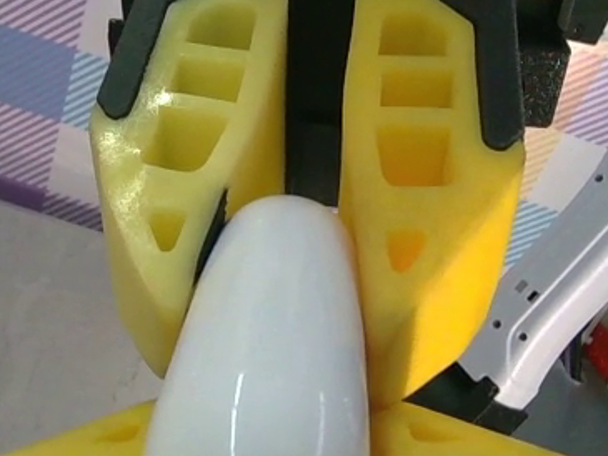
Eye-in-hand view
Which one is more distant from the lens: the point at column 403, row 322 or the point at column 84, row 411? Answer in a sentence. When the point at column 403, row 322 and the point at column 84, row 411 are compared by camera distance, the farther is the point at column 84, row 411.
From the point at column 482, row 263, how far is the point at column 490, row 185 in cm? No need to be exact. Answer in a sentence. The vector from the point at column 482, row 263 to the point at column 490, row 185 has a length of 1 cm.
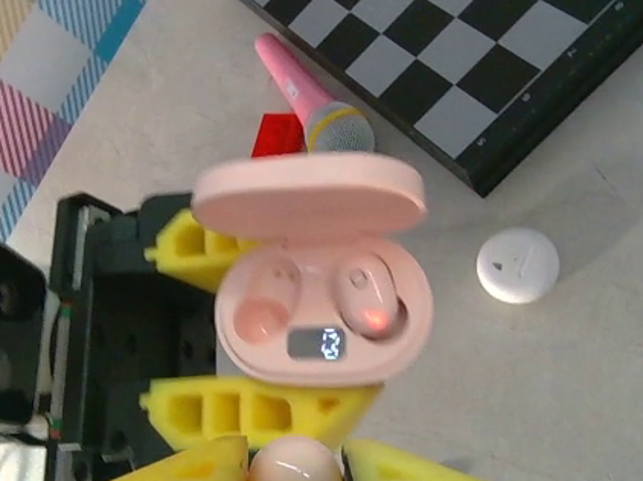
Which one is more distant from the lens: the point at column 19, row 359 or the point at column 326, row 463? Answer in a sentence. When the point at column 19, row 359 and the point at column 326, row 463 are compared by camera distance, the farther is the point at column 19, row 359.
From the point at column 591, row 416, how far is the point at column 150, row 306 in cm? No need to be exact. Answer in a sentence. The vector from the point at column 591, row 416 to the point at column 150, row 306 has a length of 28 cm.
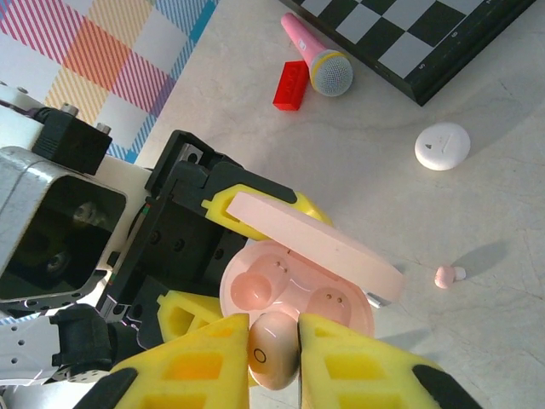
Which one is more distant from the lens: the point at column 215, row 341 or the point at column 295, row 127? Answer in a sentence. When the point at column 215, row 341 and the point at column 295, row 127 are compared by camera distance, the farther is the point at column 295, row 127.
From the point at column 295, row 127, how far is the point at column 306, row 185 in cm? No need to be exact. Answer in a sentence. The vector from the point at column 295, row 127 to the point at column 306, row 185 has a length of 9 cm.
